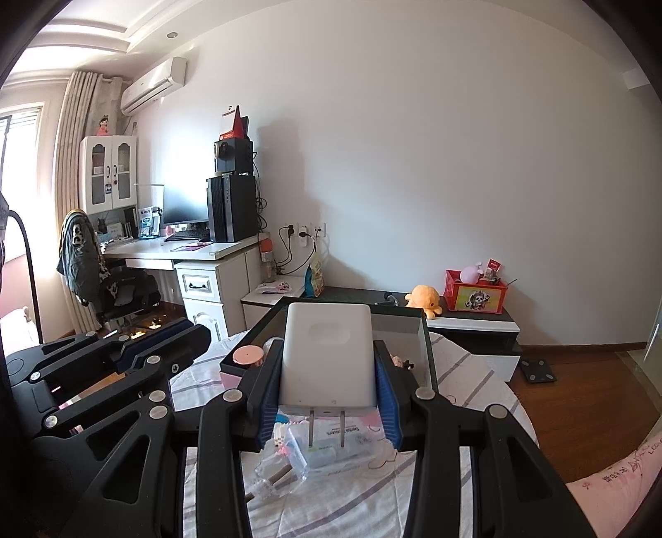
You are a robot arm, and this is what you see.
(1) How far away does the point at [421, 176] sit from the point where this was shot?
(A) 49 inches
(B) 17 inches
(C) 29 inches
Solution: A
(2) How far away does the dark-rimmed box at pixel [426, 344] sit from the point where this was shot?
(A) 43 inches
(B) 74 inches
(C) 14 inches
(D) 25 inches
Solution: C
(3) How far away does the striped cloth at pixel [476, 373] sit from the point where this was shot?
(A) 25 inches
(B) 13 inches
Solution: B
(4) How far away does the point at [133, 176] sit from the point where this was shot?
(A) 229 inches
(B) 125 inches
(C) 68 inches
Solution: C
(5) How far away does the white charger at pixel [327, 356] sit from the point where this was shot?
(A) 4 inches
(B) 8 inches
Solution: A
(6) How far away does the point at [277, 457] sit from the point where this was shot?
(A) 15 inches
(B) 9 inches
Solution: B
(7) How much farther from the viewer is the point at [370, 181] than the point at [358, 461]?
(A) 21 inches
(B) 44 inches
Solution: B
